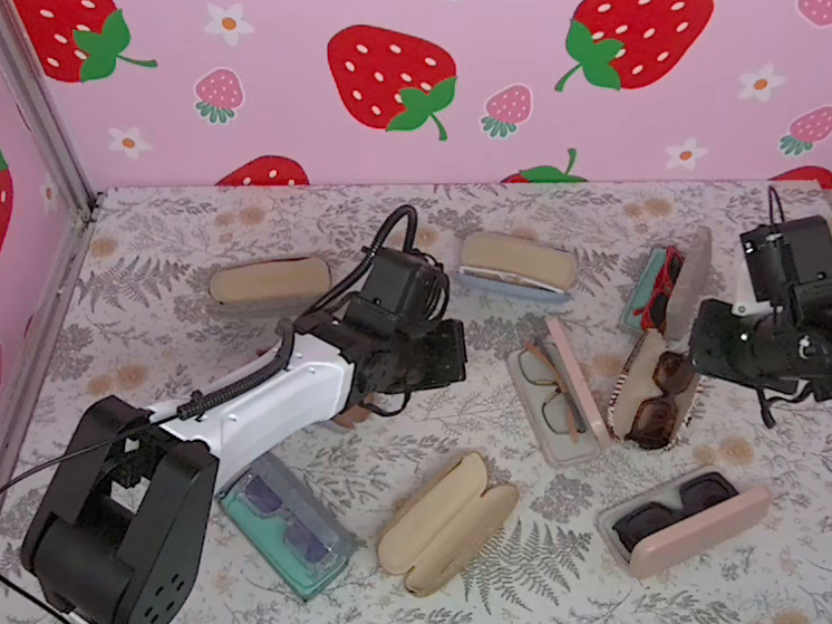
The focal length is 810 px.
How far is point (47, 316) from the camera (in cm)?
115.5
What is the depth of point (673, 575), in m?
0.873
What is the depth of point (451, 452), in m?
0.968
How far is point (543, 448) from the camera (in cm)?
96.6
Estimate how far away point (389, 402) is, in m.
1.014
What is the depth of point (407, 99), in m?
1.149
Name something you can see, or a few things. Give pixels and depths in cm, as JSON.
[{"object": "pink case black sunglasses", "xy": [648, 533], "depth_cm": 82.0}, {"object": "tan woven glasses case", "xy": [455, 516], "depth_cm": 91.3}]
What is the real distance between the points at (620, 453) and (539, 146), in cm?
47.0
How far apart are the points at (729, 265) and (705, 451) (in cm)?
30.8
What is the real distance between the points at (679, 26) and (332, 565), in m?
0.790
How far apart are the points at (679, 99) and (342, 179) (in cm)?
50.9
